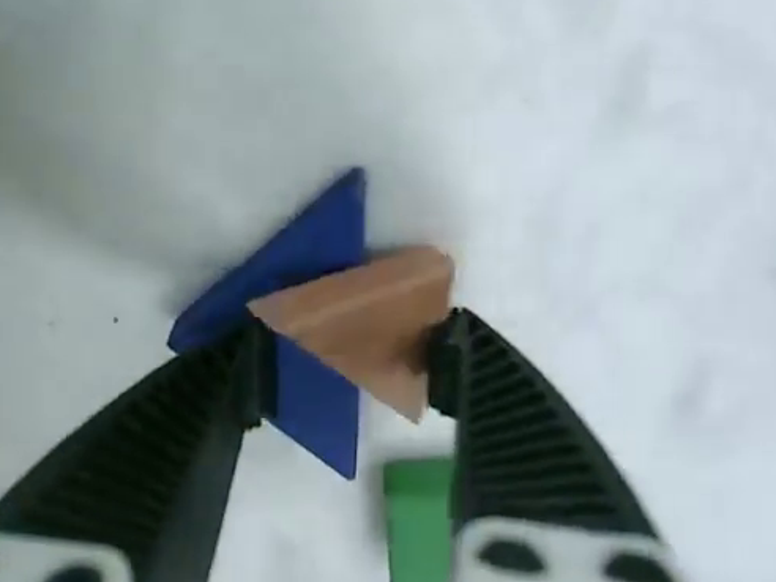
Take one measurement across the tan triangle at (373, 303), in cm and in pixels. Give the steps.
True span ≈ 2.4 cm
Edges: (331, 367), (412, 244)
Span in pixels = √((412 − 331)² + (367 − 244)²) = 147 px
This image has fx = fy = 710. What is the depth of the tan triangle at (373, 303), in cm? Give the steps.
Depth = focal length × true span / span in pixels = 710 × 2.4 / 147 = 11.6 cm
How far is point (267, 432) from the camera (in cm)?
13.3
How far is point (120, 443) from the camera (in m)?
0.095
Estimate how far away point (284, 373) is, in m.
0.122
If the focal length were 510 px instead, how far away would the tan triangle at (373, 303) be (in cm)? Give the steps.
Depth = focal length × true span / span in pixels = 510 × 2.4 / 147 = 8.3 cm
